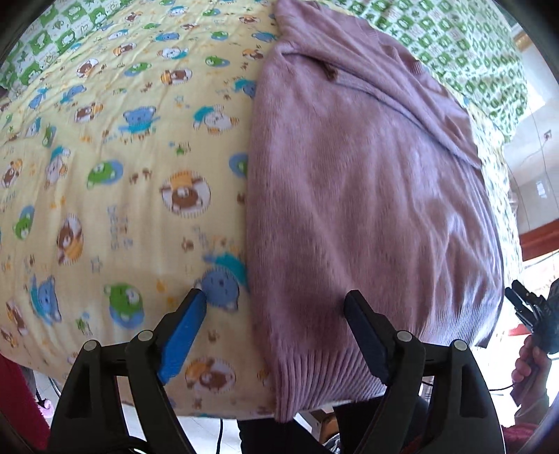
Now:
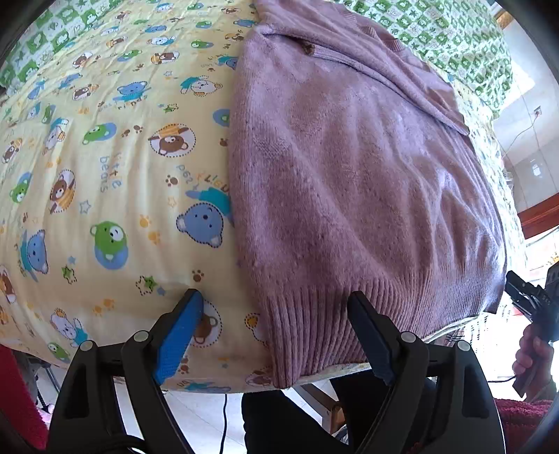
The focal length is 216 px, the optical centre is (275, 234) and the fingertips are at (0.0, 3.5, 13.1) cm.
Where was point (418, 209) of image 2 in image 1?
[424, 269]
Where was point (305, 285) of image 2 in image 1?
[312, 349]
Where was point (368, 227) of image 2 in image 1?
[375, 290]
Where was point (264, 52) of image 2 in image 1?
[285, 81]
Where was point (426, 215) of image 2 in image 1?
[431, 274]
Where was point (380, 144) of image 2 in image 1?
[397, 196]
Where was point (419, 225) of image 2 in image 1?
[423, 283]
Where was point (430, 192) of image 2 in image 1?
[438, 245]
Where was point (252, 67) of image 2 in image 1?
[272, 103]
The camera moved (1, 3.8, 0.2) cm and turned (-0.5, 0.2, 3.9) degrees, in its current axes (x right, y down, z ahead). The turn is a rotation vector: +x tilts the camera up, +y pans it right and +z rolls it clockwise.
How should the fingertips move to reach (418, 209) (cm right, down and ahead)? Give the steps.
Match in image 1: (424, 269)
Lens distortion: too large to triangulate
Depth by eye ≈ 14.6 cm
Right of the camera ≈ 11.5 cm
Down from the camera ≈ -2.0 cm
Offset = (right, down, depth) - fingertips = (11.5, -2.0, 14.6) - (0.0, 3.5, 13.1) = (11.5, -5.5, 1.5) cm
Would the fingertips close on that exact spot? no
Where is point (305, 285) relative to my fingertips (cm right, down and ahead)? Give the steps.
Match in image 1: (312, 349)
Lens distortion: too large to triangulate
Depth by eye ≈ 11.3 cm
Right of the camera = (x - centre x) × depth / focal length = (305 - 275) × 11.3 / 216 = 1.6 cm
Down from the camera = (y - centre y) × depth / focal length = (285 - 234) × 11.3 / 216 = 2.7 cm
Offset = (right, down, depth) - fingertips = (1.6, 2.7, 11.3) - (0.0, 3.5, 13.1) = (1.6, -0.8, -1.8) cm
Would the fingertips close on that exact spot? maybe
